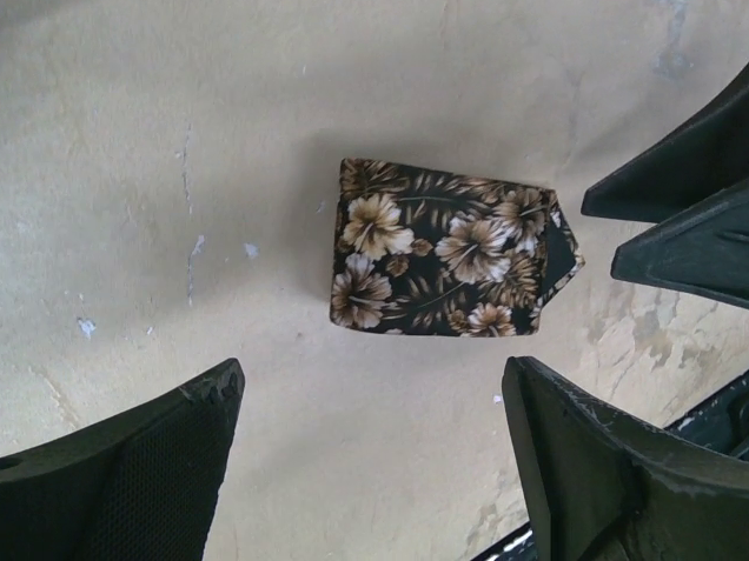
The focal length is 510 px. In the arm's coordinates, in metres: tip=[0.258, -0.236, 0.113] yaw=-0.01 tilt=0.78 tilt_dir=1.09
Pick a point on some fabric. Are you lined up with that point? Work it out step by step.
Fabric: at (458, 255)
Going straight down, the gripper lands at: (305, 307)
Error right in the image ≈ 0.048 m
Error up in the image ≈ 0.028 m
Image right, in the arm's axes = (cos(yaw), sin(yaw)) = (cos(-0.01), sin(-0.01)) = (1.000, -0.010)
Image up, in the arm's axes = (-sin(yaw), cos(yaw)) = (0.010, 1.000)
Move = error right × image right + error up × image up = 0.048 × (1.000, -0.010) + 0.028 × (0.010, 1.000) = (0.048, 0.028) m
Target = tip + move = (0.258, -0.236) + (0.048, 0.028) = (0.306, -0.208) m
Length of the move = √(0.048² + 0.028²) = 0.056 m
Lined up (within 0.02 m)? 0.056 ≥ 0.02, so no
